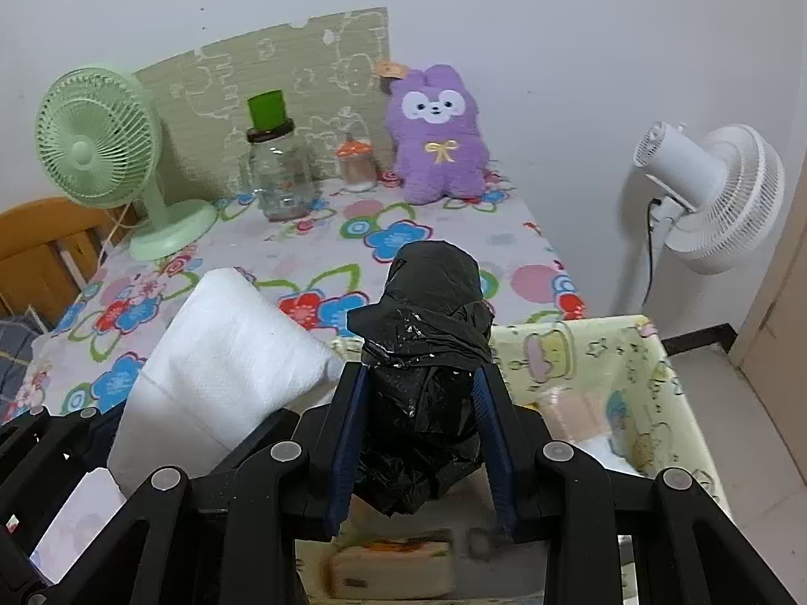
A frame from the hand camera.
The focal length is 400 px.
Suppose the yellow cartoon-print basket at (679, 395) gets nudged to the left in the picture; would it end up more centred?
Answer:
Yes
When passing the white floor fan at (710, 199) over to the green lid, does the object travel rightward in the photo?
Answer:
No
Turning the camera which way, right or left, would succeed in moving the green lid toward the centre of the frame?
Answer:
Left
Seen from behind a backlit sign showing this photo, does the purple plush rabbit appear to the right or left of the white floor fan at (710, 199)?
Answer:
Right
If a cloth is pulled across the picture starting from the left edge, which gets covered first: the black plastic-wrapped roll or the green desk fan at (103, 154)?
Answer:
The green desk fan
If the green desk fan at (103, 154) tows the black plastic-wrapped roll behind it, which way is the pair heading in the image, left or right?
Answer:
Left
